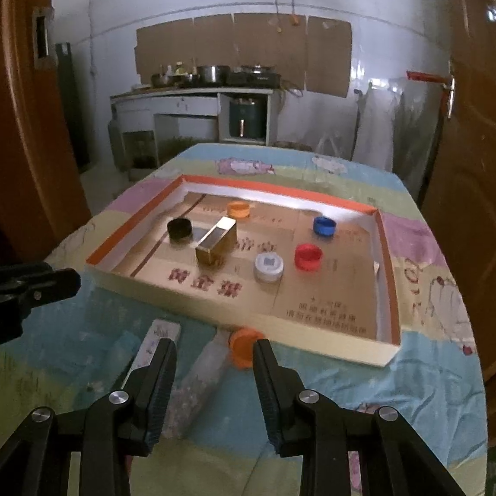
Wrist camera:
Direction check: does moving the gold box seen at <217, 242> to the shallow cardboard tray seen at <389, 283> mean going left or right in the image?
right
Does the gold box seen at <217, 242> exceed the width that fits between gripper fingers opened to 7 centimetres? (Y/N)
N
